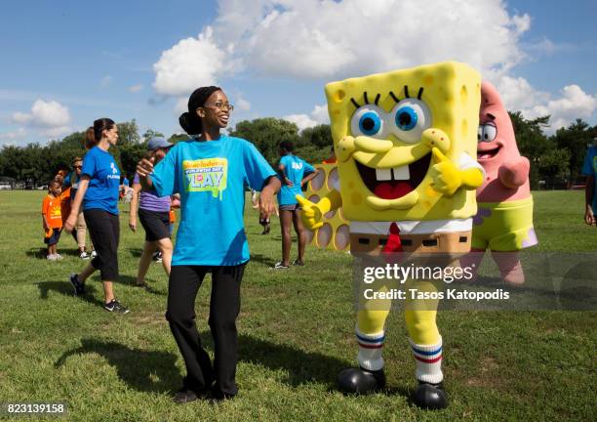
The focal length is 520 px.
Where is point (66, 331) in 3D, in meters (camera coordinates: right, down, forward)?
(-2.29, 1.19, 5.12)

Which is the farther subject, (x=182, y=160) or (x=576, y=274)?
(x=576, y=274)

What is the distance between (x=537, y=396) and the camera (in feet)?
11.4

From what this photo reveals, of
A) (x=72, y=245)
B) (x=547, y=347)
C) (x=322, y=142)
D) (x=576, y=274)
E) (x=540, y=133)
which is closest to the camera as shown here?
(x=547, y=347)

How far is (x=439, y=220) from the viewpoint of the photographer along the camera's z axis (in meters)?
3.35

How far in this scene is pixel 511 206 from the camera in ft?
18.8

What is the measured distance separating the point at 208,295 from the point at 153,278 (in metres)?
1.52

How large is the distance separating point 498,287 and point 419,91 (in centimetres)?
397

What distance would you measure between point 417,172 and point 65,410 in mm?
2797

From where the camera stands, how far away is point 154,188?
11.7 ft

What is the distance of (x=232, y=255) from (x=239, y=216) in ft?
0.91

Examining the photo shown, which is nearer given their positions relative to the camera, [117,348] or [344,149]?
[344,149]

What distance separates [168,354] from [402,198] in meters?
2.48

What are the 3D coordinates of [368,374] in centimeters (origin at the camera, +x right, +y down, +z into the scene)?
(48, 112, 356)

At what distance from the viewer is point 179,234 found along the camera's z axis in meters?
3.57

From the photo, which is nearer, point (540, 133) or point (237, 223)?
point (237, 223)

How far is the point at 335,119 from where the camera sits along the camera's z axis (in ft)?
12.2

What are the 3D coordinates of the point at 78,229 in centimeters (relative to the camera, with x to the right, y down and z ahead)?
(-429, 35, 1012)

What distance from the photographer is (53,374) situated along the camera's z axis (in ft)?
13.1

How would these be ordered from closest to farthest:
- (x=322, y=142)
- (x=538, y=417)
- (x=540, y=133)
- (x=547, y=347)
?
(x=538, y=417)
(x=547, y=347)
(x=540, y=133)
(x=322, y=142)

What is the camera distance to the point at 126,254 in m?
10.0

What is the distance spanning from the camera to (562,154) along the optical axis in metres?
58.7

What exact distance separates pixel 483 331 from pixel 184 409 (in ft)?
9.32
